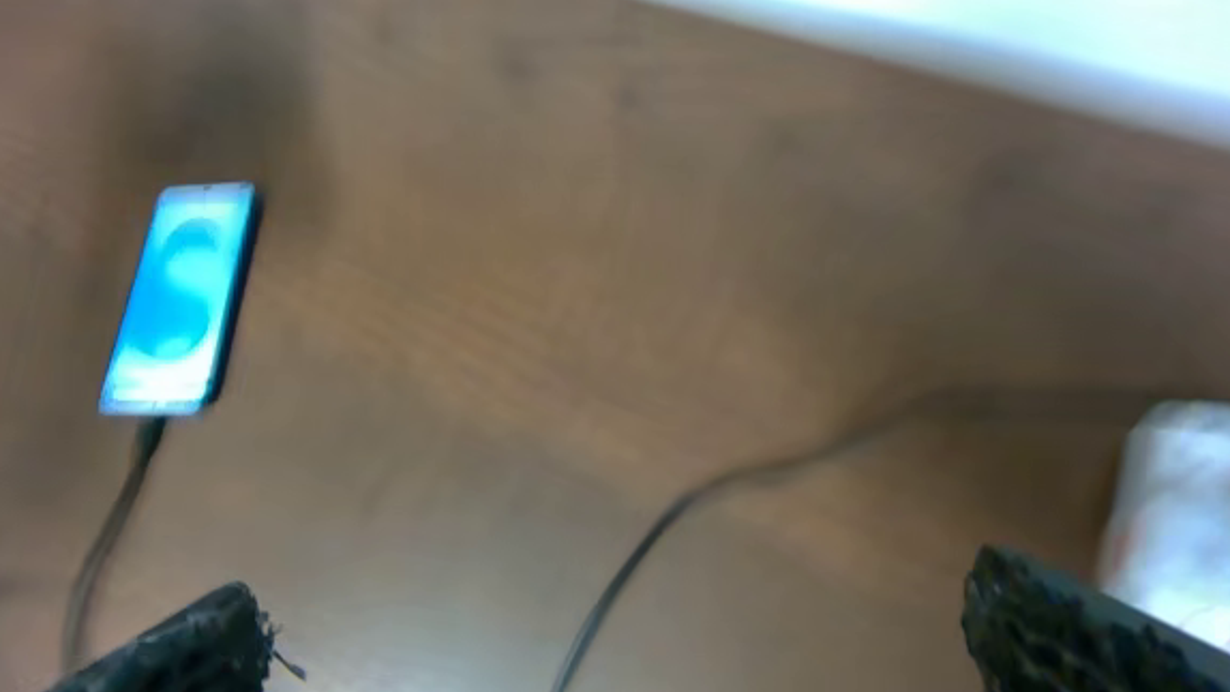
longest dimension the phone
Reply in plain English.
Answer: Looks like 163 millimeters.
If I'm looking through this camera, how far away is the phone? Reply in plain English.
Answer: Roughly 433 millimeters.
